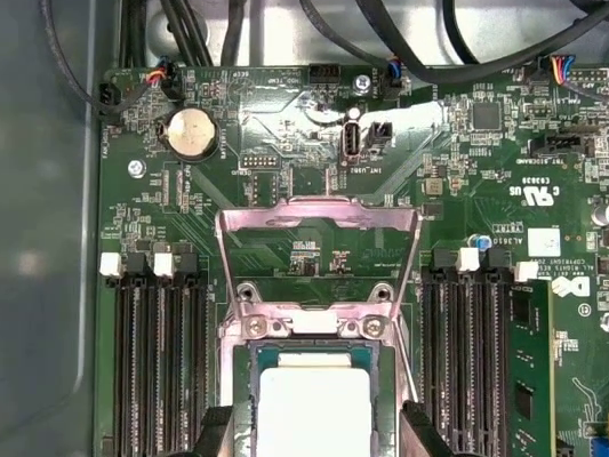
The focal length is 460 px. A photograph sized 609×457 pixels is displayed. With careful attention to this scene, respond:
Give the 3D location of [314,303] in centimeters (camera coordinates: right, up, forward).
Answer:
(0.4, -3.1, 18.5)

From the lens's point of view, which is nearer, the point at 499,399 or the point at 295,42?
the point at 499,399

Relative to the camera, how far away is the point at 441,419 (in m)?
0.18

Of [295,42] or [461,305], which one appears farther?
[295,42]

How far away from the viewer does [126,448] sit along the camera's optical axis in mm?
178

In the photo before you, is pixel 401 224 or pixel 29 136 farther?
pixel 401 224

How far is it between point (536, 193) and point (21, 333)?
0.20 m

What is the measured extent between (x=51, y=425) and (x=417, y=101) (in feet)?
0.61

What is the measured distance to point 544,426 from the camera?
0.15 metres

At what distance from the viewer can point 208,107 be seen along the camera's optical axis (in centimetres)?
19.1

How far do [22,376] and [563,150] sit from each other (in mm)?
215

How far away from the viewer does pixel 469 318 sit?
0.18m

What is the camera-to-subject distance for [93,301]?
0.18 metres

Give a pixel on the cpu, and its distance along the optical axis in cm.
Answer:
[313,424], 17.3 cm

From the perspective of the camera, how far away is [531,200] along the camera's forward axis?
18.9 centimetres

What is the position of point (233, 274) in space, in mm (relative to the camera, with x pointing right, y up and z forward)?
(-29, -19, 185)

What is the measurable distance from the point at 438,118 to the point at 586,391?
12.6 cm

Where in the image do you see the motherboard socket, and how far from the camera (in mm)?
[255,411], 177 mm

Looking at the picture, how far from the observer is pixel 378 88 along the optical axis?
0.630 feet
